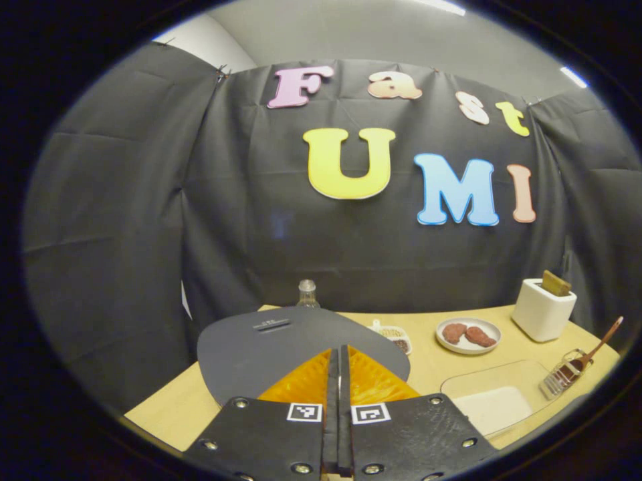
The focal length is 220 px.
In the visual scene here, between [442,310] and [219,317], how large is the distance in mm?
1017

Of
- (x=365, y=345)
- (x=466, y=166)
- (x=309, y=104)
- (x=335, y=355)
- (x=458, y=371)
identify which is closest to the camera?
(x=335, y=355)

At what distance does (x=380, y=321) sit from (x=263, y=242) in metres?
0.55

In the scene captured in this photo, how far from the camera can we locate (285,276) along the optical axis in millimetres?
825

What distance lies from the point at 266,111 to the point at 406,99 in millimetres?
655

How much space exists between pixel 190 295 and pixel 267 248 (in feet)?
1.68

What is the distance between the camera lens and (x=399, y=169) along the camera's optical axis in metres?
0.75

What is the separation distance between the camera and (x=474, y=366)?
323 mm

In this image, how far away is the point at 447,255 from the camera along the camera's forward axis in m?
0.73

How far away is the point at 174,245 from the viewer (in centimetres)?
77.5

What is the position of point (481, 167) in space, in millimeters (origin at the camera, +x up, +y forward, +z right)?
(369, 684, 689)

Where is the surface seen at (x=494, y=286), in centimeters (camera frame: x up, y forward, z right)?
(-23.4, 69.5, 76.1)

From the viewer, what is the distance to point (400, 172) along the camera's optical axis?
748 millimetres

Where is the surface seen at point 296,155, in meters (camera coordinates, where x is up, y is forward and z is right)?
(0.388, 0.794, -0.103)

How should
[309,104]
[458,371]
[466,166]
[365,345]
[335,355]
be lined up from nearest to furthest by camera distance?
[335,355] → [365,345] → [458,371] → [466,166] → [309,104]

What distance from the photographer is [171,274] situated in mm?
752

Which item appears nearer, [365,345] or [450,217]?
[365,345]

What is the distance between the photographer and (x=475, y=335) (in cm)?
43.4

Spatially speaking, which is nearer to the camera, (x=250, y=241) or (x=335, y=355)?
(x=335, y=355)

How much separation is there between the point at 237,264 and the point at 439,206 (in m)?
0.86

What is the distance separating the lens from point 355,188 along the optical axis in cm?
75.5

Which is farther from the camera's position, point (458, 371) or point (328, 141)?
point (328, 141)

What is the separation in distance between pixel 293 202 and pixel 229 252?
0.36 metres
